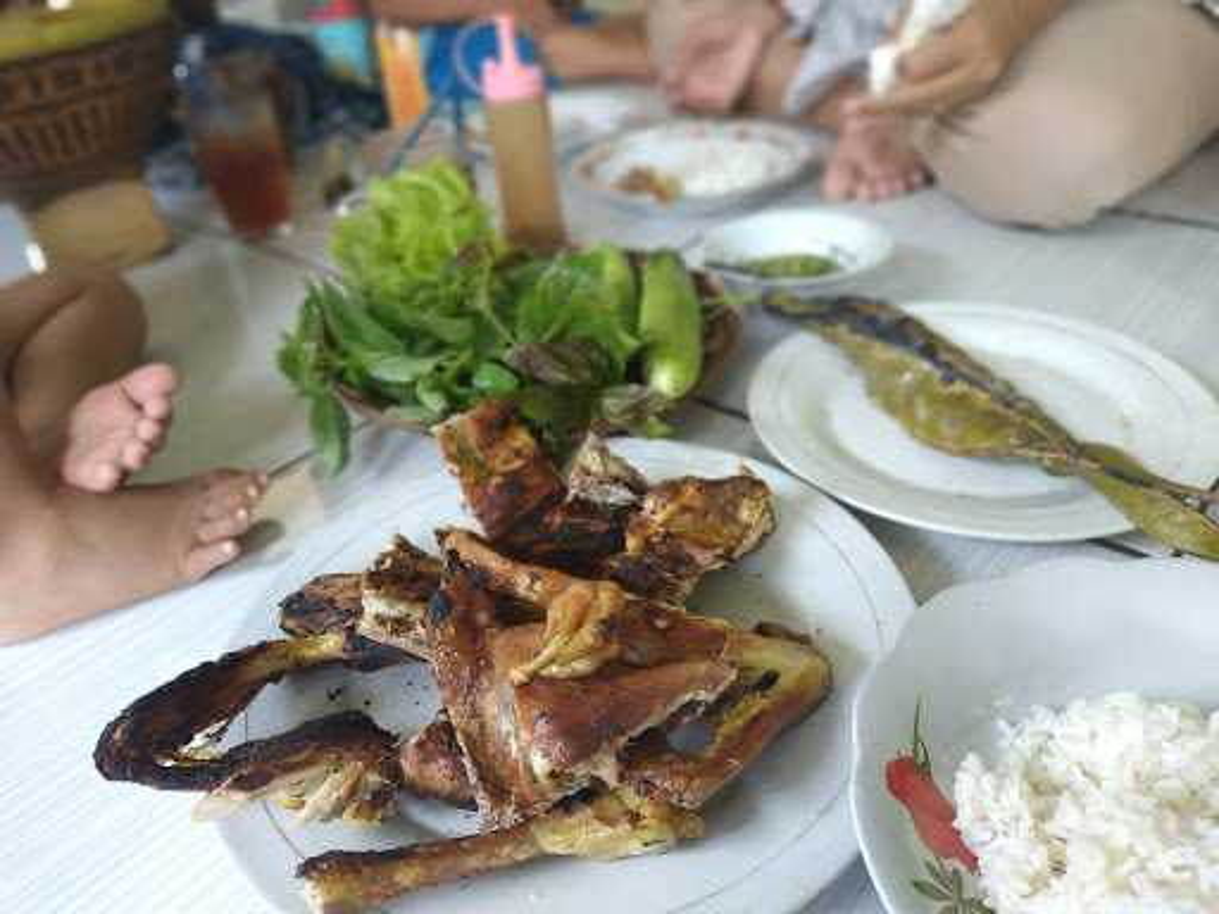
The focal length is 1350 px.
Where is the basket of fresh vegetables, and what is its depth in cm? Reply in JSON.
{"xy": [494, 322], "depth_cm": 82.4}
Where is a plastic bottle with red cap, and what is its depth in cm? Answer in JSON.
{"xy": [522, 146], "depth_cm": 100.0}
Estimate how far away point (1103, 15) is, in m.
1.005
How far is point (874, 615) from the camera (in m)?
0.664
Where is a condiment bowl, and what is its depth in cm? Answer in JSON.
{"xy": [794, 241], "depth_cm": 99.6}
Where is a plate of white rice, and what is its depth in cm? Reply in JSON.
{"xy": [698, 165], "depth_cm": 115.5}
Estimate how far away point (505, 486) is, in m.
0.715
